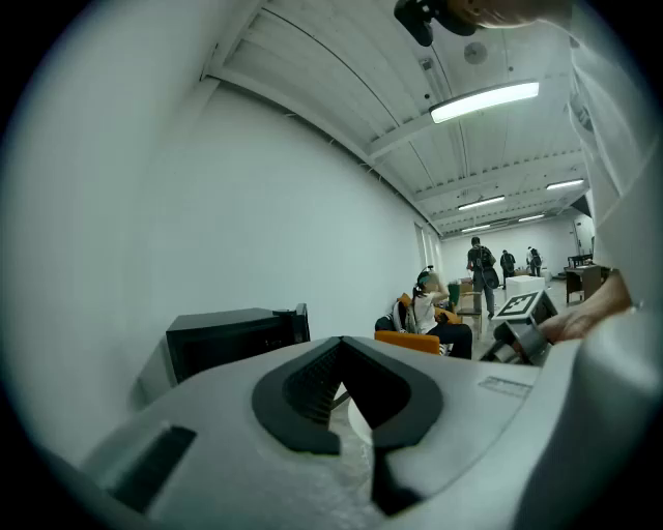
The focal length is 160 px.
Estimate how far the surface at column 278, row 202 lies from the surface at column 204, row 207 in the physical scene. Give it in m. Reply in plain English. distance from the surface at column 204, row 207 to the surface at column 278, row 202 is roughly 0.489 metres
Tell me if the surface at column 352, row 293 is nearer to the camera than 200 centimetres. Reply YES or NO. YES
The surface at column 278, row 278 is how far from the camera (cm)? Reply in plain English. The camera sees the surface at column 278, row 278 at a depth of 96.1 centimetres.
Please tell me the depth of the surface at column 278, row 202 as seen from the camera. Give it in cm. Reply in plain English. The surface at column 278, row 202 appears at a camera distance of 104.1 centimetres.
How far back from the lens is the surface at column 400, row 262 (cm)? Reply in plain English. The distance from the camera to the surface at column 400, row 262 is 234.1 centimetres.
